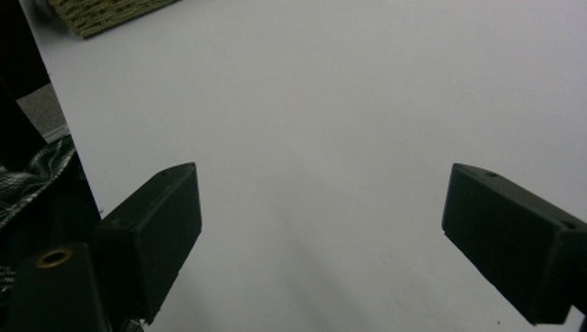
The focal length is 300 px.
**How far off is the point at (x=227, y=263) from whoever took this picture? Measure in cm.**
19.8

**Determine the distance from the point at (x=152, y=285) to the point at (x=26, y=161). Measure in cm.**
50.8

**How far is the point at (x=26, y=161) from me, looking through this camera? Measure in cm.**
43.2

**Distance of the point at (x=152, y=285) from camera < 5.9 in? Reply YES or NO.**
YES.

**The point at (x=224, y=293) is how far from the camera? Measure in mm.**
188

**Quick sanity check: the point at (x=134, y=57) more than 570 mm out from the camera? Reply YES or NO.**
NO.

